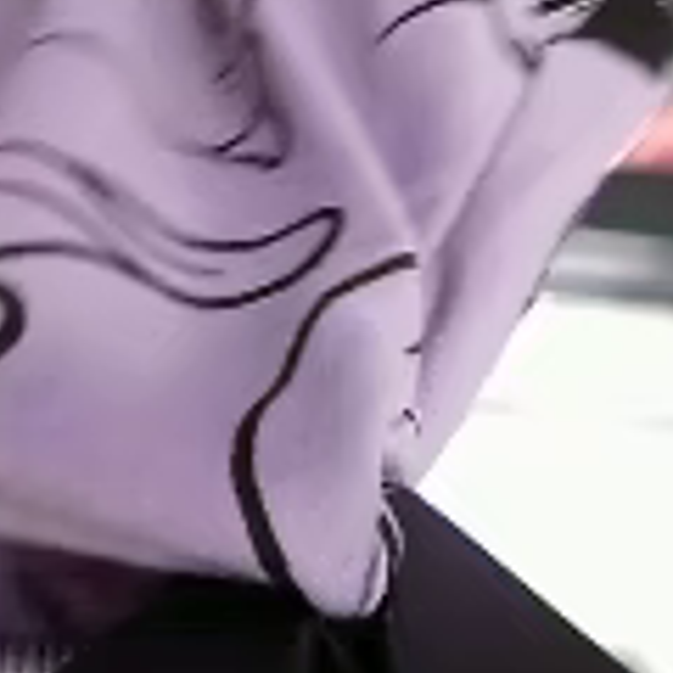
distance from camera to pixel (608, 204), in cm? roughly 43.0 cm
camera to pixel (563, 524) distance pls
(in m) roughly 0.470 m
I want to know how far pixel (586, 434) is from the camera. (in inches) roughly 18.1 in
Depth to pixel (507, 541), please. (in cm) roughly 47.0 cm
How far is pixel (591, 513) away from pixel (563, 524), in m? roughly 0.011 m
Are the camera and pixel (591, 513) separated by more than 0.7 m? no
